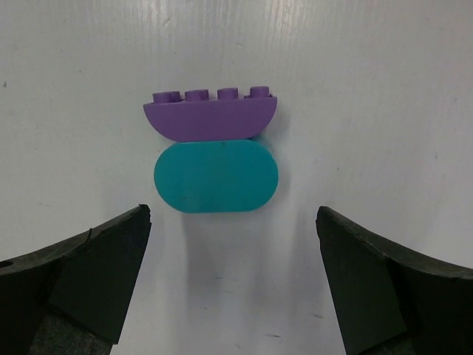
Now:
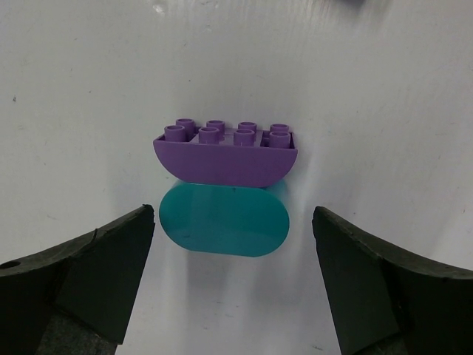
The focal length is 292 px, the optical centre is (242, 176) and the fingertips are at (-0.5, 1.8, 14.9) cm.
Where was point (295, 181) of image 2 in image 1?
[279, 141]
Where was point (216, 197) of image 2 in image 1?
[207, 153]
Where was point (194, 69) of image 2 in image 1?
[178, 42]
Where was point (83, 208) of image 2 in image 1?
[75, 191]
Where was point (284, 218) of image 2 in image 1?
[273, 166]
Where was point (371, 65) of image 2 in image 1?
[337, 25]
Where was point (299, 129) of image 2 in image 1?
[277, 91]
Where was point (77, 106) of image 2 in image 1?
[67, 86]
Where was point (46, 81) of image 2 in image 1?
[37, 64]
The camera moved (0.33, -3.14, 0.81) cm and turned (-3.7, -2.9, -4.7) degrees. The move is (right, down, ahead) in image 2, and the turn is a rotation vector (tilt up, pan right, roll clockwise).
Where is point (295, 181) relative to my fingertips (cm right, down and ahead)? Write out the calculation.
In image 1: (279, 141)
Lens distortion: small
With the camera's turn undone = (279, 141) rotated by (3.7, 2.9, 4.7) degrees = (298, 125)
Shift in y = 125 - 181 = -56 px
Pixels from centre = 125 - 176 = -51 px
Depth = (focal length * move down - pixels from centre * move ahead) / shift = (292 * (-3.14) - (-51) * 0.81) / (-56) = (-916.88 - (-41.31)) / (-56) = -875.57 / (-56) = 15.6 cm
Right of the camera = (x - centre x) * depth / focal length = (295 - 242) * 15.6 / 292 = 2.8 cm
Down from the camera = (y - centre y) * depth / focal length = (181 - 176) * 15.6 / 292 = 0.3 cm
From the fingertips = (right, down, depth) - fingertips = (2.8, 0.3, 15.6) - (-0.5, 1.8, 14.9) = (3.3, -1.5, 0.7) cm
If I closed now, would that point be between the fingertips? no
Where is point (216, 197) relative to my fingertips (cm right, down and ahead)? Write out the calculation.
In image 1: (207, 153)
Lens distortion: small
With the camera's turn undone = (207, 153) rotated by (3.7, 2.9, 4.7) degrees = (224, 132)
Shift in y = 132 - 197 = -65 px
Pixels from centre = 132 - 176 = -44 px
Depth = (focal length * move down - pixels from centre * move ahead) / shift = (292 * (-3.14) - (-44) * 0.81) / (-65) = (-916.88 - (-35.64)) / (-65) = -881.24 / (-65) = 13.6 cm
Right of the camera = (x - centre x) * depth / focal length = (216 - 242) * 13.6 / 292 = -1.2 cm
Down from the camera = (y - centre y) * depth / focal length = (197 - 176) * 13.6 / 292 = 1.0 cm
From the fingertips = (right, down, depth) - fingertips = (-1.2, 1.0, 13.6) - (-0.5, 1.8, 14.9) = (-0.7, -0.8, -1.3) cm
If I closed now, would that point be between the fingertips? maybe
